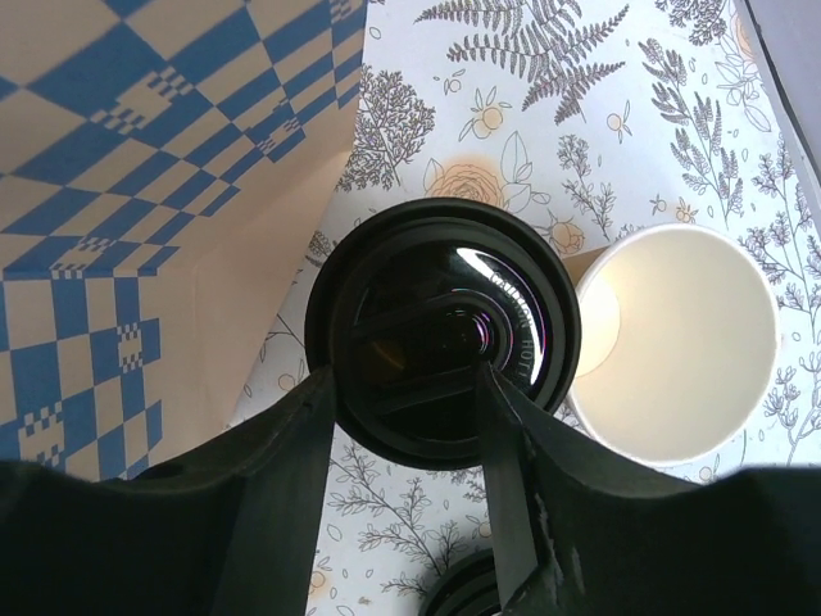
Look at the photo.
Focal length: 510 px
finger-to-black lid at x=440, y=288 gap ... 0.03m
